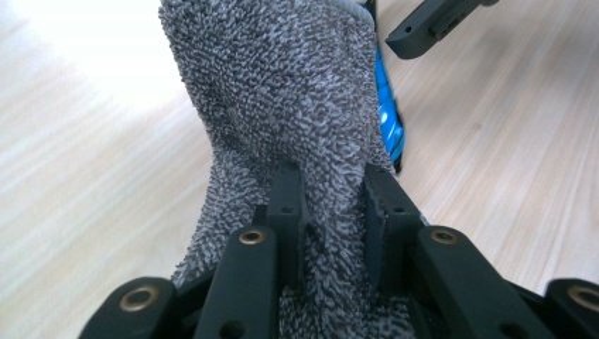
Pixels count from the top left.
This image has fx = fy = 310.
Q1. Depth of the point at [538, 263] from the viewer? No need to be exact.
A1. Approximately 164 mm.

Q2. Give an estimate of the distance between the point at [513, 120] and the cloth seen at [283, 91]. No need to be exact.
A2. Approximately 192 mm.

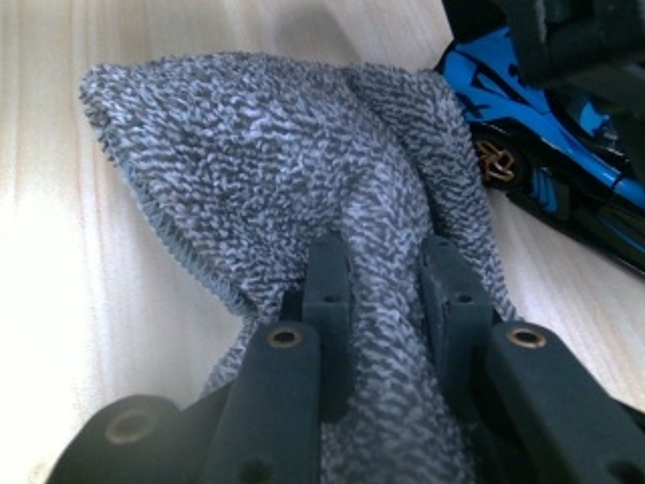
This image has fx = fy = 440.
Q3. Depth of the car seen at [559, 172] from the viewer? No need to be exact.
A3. Approximately 117 mm.

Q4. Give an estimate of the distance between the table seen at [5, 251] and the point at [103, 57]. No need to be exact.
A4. Approximately 77 mm.

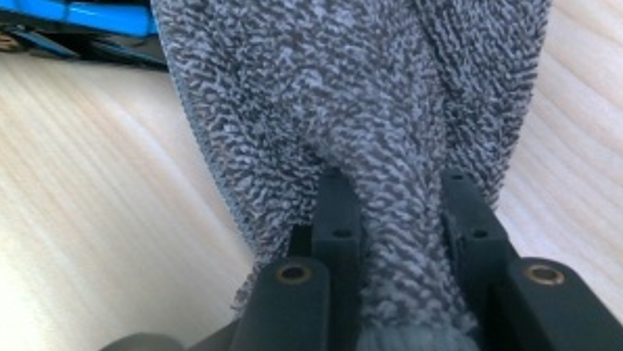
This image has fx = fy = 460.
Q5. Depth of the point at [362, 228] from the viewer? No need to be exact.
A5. Approximately 81 mm.

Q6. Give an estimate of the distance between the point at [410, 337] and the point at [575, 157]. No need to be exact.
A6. Approximately 109 mm.

